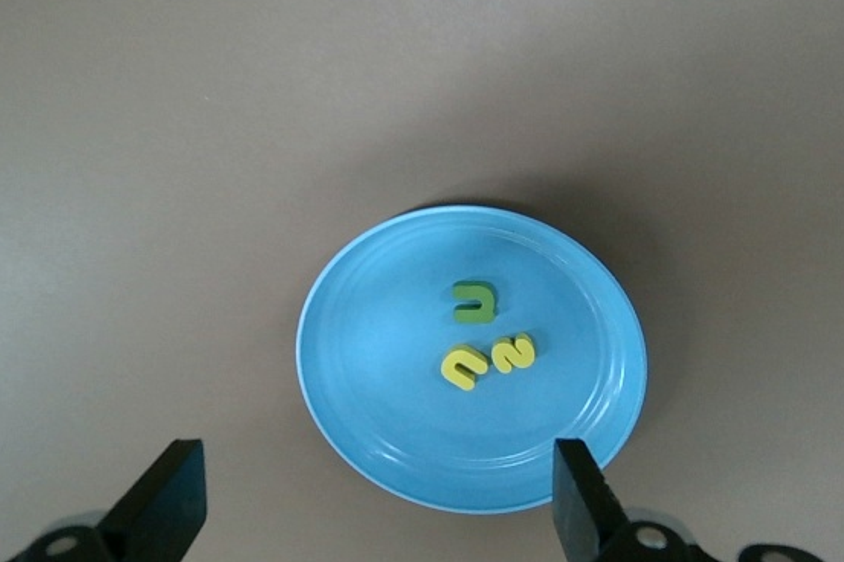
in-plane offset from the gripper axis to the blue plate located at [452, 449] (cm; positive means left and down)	-3.1, 9.4
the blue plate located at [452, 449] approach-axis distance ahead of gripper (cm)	19.8
